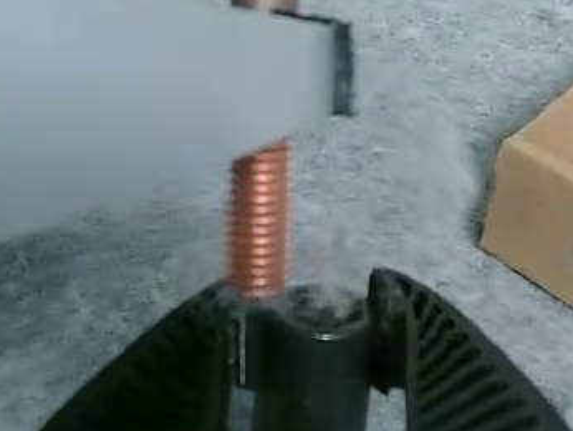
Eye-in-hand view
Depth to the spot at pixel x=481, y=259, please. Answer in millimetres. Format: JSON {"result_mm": 267}
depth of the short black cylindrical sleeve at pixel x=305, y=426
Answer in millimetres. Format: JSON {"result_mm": 115}
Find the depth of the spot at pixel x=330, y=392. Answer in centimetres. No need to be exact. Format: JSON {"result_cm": 11}
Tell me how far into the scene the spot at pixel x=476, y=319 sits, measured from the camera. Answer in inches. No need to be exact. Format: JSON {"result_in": 10}
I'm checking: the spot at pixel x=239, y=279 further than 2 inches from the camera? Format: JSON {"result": true}
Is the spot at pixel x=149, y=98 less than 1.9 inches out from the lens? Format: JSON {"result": false}
